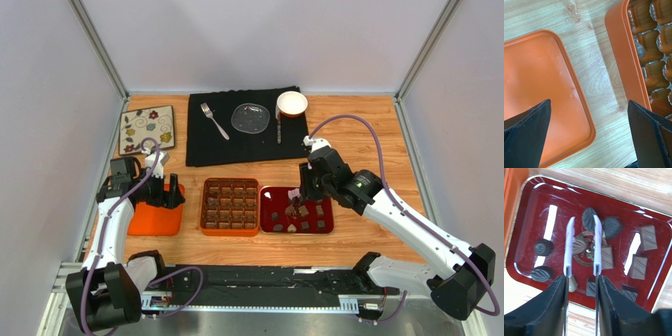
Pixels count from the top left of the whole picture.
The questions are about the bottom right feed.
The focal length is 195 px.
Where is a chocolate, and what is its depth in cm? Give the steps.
Location: (638, 266)
Opposite edges: (636, 278), (640, 256)
Span in the image = sqrt((640 - 636)^2 + (278 - 256)^2) = 22 px
Physical span ≈ 3.3 cm
Depth = focal length * physical span / span in the image = 195 * 3.3 / 22 = 29.2 cm
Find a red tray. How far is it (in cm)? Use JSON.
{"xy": [662, 267], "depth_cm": 28.5}
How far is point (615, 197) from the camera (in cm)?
26.7
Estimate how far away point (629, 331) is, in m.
0.05
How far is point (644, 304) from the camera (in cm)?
29.9
